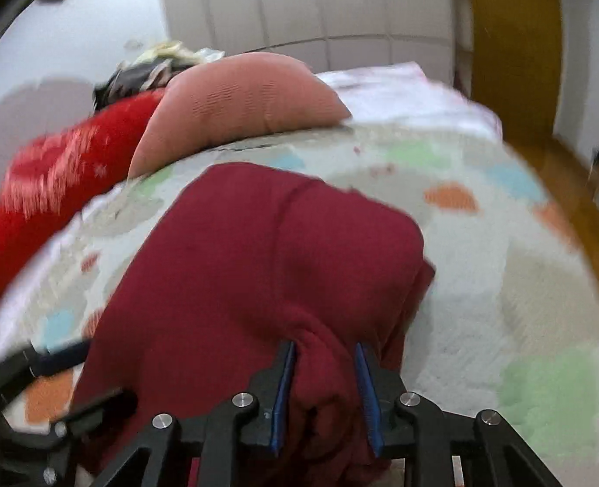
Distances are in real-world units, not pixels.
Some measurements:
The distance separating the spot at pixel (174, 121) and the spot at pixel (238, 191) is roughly 34 cm.
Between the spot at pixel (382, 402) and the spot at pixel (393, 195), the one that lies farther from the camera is the spot at pixel (393, 195).
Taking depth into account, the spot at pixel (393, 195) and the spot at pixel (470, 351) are 17 cm apart.
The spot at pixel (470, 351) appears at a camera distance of 13 cm.
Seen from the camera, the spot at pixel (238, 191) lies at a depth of 19 cm.
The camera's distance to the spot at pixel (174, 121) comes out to 41 cm.
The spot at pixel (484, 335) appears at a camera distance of 13 cm.
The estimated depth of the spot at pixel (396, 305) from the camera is 12 cm.
